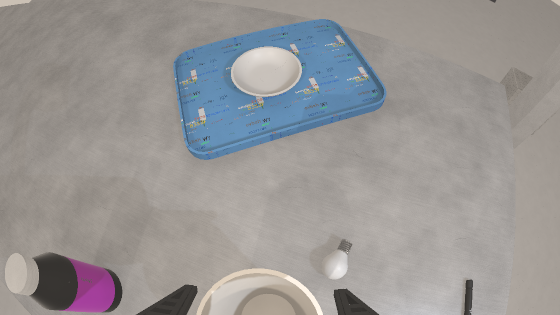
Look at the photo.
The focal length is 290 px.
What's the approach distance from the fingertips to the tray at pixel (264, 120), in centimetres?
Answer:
21.3
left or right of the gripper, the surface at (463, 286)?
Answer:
right
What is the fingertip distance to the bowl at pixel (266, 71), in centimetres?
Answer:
29.4
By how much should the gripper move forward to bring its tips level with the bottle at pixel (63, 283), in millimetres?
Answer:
19
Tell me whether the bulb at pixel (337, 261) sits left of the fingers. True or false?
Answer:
False.
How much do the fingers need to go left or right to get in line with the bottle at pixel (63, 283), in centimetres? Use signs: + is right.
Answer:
-16.2
